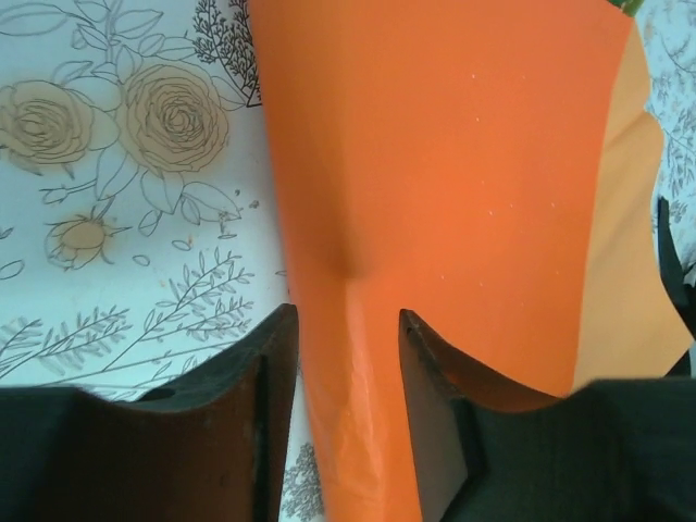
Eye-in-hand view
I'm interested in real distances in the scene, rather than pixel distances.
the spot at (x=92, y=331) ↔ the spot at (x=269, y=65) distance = 122 mm
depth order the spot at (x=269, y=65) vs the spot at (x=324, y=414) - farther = the spot at (x=324, y=414)
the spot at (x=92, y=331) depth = 156 mm
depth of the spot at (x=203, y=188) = 168 mm
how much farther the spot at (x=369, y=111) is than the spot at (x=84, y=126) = 41 mm
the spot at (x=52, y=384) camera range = 152 mm
